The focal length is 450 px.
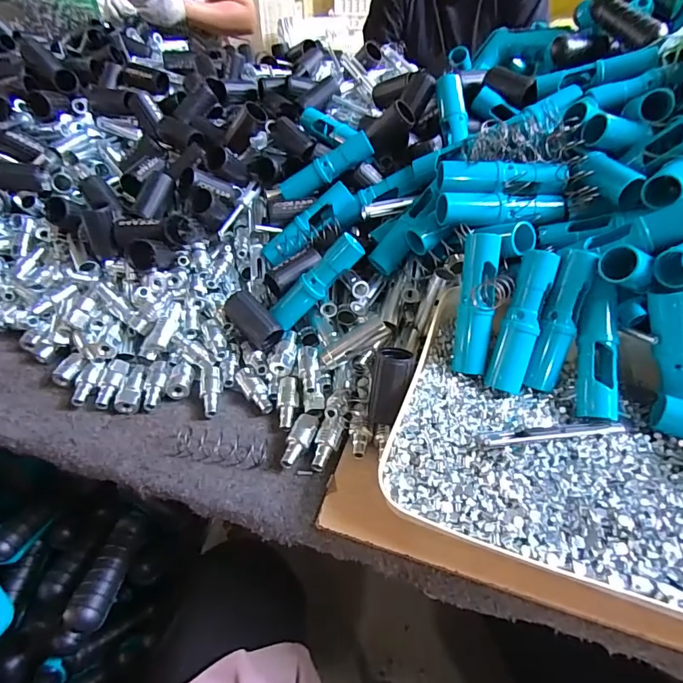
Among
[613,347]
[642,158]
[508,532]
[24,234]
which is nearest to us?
[508,532]

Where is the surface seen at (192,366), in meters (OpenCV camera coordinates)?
(-0.152, 0.026, 0.456)

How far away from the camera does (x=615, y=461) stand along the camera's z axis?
34.0 cm

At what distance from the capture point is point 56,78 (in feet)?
2.099

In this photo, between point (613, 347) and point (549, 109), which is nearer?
point (613, 347)

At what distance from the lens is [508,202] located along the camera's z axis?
0.413 metres

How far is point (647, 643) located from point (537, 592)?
7.4cm

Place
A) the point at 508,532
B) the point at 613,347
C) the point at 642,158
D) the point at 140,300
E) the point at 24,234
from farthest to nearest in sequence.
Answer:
the point at 24,234 → the point at 140,300 → the point at 642,158 → the point at 613,347 → the point at 508,532

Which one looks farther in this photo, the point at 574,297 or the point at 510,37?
the point at 510,37

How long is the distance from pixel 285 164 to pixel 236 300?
0.228m

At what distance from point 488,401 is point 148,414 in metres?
0.316

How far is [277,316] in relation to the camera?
1.590 ft

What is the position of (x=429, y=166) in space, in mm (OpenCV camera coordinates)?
(97, -193, 492)

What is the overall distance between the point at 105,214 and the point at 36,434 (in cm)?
24.9

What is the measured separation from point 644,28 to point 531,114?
178 millimetres

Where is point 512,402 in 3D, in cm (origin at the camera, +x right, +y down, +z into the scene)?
(14.5, 5.2, 37.8)

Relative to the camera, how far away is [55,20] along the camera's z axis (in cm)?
101.3

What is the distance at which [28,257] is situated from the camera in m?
0.554

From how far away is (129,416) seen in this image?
43.1 cm

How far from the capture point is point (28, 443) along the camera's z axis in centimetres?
41.9

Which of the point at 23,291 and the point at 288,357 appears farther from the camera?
the point at 23,291

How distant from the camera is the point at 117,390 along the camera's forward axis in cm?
43.8

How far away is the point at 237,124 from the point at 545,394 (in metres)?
0.490
